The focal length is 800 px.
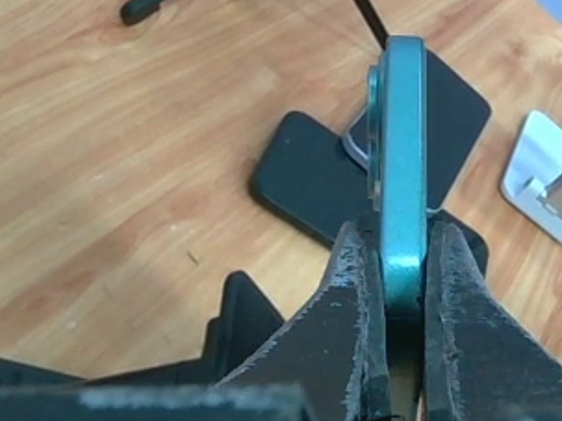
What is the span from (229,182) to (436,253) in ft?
0.982

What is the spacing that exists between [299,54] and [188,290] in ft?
0.625

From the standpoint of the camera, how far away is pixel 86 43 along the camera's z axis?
42.5 cm

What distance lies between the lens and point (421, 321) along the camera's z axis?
0.098m

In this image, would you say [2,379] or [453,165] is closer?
[2,379]

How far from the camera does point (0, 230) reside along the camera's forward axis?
350mm

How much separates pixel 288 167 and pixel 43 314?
147 mm

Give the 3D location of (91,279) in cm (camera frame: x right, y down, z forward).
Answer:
(-7.7, 2.8, 35.7)

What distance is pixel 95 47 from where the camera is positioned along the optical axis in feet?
1.399

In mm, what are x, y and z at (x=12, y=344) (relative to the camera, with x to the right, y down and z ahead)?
(-99, 49, 328)

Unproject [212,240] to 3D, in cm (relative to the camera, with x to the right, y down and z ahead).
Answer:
(-3.1, 1.3, 39.5)

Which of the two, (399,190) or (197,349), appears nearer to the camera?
(399,190)

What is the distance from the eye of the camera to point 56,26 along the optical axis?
1.382 ft

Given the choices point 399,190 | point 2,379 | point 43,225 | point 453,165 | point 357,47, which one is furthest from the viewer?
point 357,47

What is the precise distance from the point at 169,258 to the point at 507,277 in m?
0.213

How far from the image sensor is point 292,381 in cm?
8.2

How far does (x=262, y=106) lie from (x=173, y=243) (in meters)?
0.113

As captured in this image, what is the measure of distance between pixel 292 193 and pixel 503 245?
15.4 cm

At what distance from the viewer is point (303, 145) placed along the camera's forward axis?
0.444 m

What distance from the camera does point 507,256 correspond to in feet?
1.613

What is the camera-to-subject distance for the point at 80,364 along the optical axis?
335 millimetres

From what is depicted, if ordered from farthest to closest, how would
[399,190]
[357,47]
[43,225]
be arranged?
1. [357,47]
2. [43,225]
3. [399,190]
